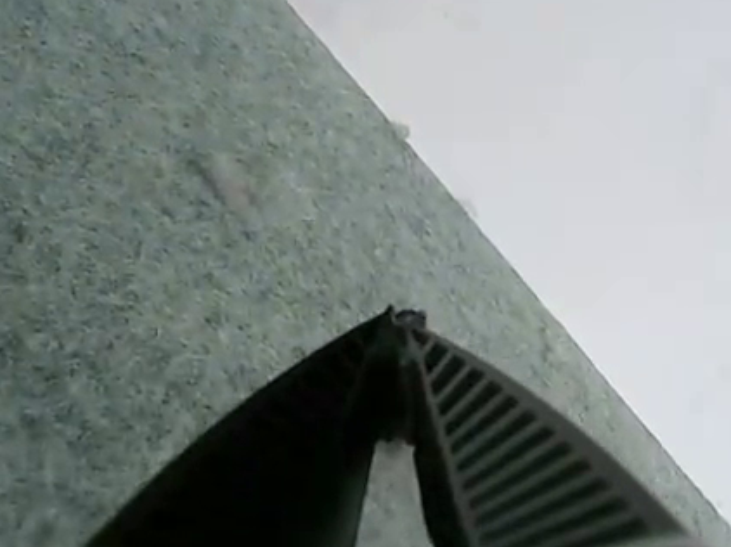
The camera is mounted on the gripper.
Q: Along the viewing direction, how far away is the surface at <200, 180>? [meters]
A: 0.311
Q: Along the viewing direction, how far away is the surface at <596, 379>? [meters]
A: 0.500
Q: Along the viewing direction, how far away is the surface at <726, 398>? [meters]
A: 0.494
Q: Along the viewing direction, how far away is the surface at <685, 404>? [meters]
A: 0.504
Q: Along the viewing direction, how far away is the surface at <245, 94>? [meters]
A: 0.368
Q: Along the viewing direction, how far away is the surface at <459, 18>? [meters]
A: 0.430
